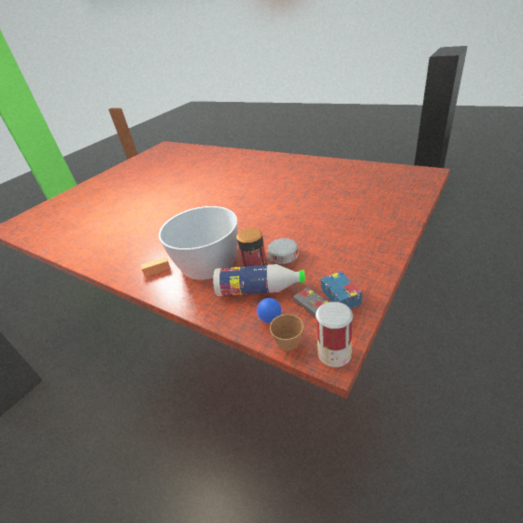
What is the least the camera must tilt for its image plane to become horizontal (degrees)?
53
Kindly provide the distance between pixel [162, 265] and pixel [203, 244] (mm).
145
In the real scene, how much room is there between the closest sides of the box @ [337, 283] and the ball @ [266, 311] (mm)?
121
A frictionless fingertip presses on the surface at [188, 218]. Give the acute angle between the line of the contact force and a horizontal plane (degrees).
6
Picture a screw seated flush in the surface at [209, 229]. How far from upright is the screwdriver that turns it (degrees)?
76
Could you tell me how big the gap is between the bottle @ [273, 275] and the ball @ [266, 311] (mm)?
41
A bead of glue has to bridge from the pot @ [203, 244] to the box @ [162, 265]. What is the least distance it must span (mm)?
21
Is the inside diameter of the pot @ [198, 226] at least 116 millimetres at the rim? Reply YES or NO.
YES
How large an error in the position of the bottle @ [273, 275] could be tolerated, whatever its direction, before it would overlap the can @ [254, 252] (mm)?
11
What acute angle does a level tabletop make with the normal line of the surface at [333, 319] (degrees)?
89
